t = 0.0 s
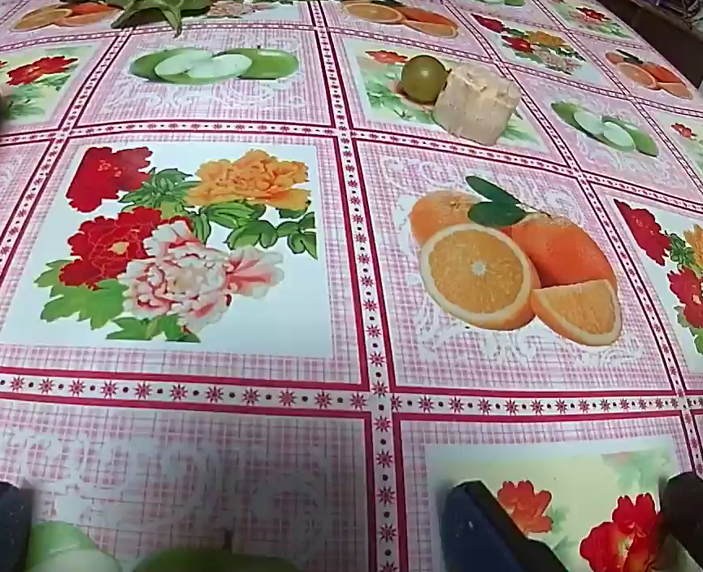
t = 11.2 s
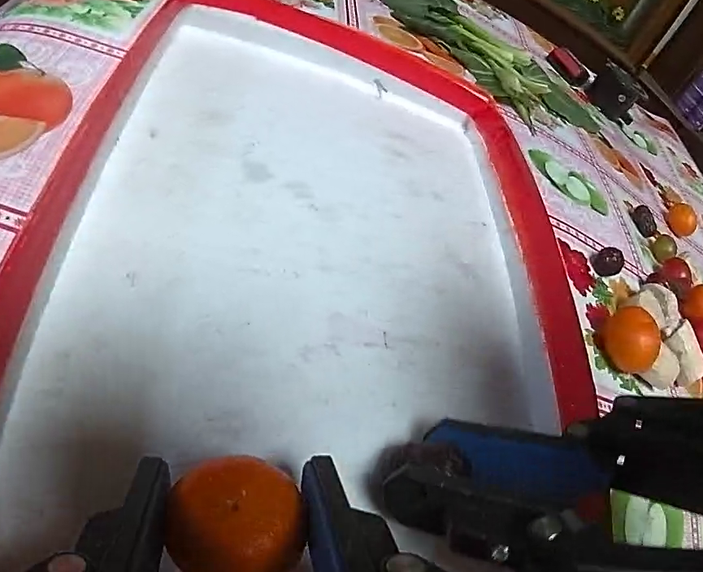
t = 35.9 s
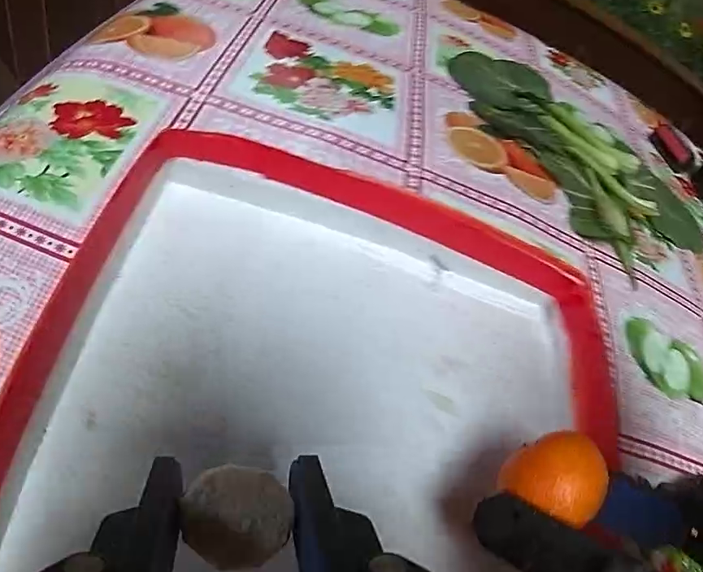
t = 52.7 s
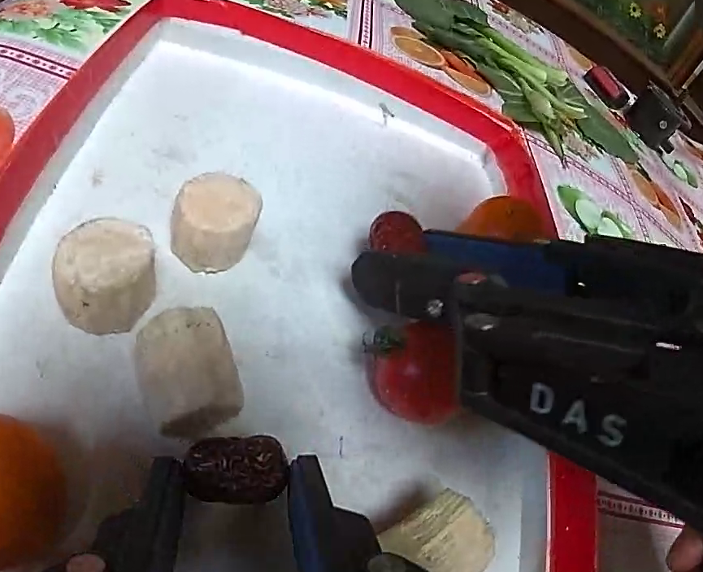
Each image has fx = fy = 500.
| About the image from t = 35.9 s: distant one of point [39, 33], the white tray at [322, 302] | point [39, 33] |
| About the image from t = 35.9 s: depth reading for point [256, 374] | 166 mm |
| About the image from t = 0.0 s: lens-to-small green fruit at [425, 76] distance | 226 mm |
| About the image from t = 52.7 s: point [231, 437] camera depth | 118 mm |
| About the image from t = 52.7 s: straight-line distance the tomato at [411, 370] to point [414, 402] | 9 mm |
